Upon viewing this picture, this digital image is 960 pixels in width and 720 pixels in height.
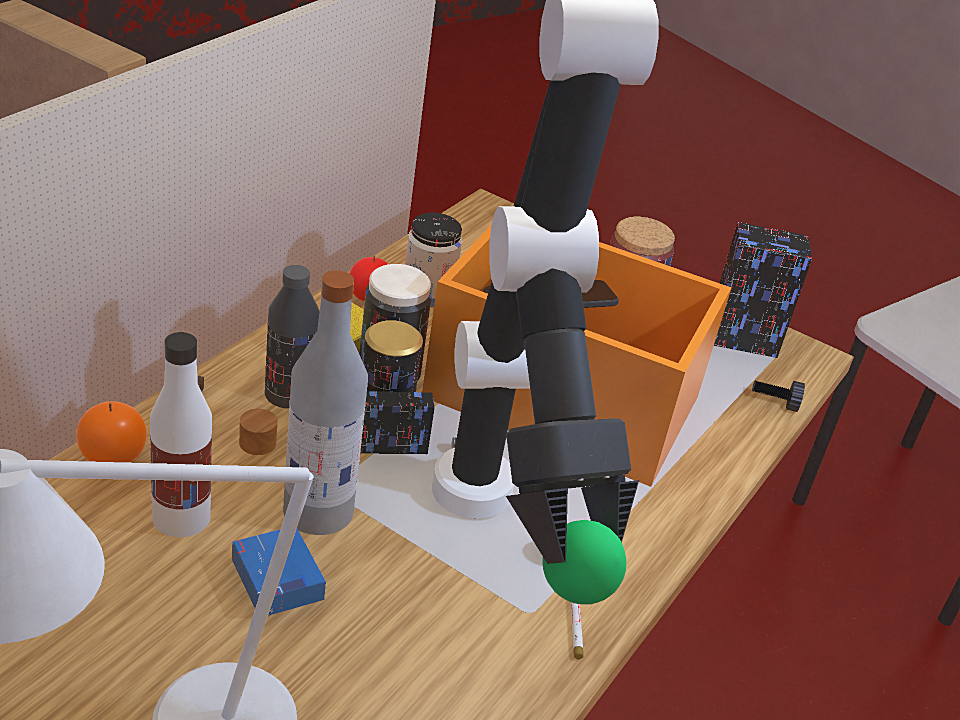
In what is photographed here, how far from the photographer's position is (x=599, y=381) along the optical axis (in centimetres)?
143.1

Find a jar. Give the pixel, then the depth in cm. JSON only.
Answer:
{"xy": [434, 246], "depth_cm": 164.8}

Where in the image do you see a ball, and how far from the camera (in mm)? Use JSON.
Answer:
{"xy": [588, 564], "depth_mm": 977}

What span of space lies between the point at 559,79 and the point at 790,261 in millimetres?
748

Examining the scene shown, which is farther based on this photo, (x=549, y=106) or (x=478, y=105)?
(x=478, y=105)

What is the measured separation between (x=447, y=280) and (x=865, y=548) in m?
1.48

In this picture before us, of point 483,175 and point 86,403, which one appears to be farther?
point 483,175

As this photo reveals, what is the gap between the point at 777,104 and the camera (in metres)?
4.32

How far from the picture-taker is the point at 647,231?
66.81 inches

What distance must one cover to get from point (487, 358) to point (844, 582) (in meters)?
1.49

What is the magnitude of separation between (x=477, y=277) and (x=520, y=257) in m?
0.55

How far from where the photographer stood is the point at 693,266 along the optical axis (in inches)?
133.51

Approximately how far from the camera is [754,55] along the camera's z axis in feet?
14.56

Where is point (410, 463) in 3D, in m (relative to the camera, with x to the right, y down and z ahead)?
(-0.080, 0.119, 1.453)

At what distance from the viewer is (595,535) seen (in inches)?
38.92

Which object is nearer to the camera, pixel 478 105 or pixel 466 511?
pixel 466 511

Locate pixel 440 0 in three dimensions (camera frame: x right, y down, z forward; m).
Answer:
(-0.137, -1.248, 4.402)

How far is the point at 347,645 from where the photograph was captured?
4.040ft

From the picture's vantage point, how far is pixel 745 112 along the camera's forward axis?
4.23m
